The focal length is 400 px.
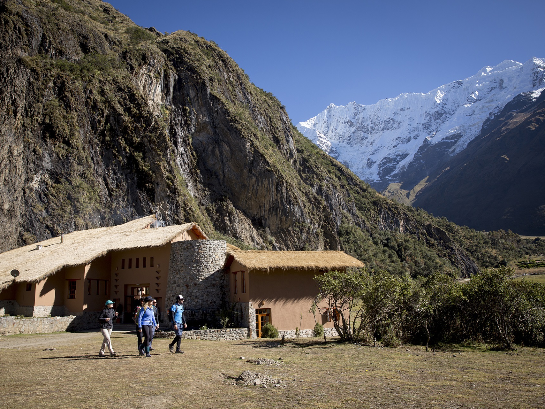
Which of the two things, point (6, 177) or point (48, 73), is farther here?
point (48, 73)

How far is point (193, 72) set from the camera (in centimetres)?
5598

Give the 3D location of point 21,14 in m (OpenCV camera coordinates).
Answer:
(-23.65, -17.91, 37.09)

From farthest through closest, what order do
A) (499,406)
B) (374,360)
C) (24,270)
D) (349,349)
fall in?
(24,270), (349,349), (374,360), (499,406)

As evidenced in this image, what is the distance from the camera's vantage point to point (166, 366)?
10088mm

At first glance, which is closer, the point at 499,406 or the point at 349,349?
the point at 499,406

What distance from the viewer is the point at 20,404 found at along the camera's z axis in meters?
6.62

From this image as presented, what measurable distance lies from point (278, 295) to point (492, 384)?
486 inches

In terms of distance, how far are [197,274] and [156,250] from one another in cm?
409

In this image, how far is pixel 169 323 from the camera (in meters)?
22.0

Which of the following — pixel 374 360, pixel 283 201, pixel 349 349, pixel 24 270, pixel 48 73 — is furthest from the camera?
pixel 283 201

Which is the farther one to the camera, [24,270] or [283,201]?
[283,201]

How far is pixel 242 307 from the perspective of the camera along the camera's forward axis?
67.2 feet

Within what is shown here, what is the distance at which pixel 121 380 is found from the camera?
8.46 metres

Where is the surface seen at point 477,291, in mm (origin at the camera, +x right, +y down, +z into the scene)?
(8167, 3464, 16146)

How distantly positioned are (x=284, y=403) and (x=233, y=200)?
48729 mm

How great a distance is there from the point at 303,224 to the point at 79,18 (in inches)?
1575

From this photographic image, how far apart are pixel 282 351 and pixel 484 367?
6.24m

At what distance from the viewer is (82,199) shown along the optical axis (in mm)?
34501

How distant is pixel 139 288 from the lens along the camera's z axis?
25449 mm

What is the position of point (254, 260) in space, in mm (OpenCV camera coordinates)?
(-928, 2889, 20562)

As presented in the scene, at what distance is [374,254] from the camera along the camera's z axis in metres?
71.9

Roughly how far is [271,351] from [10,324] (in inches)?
523
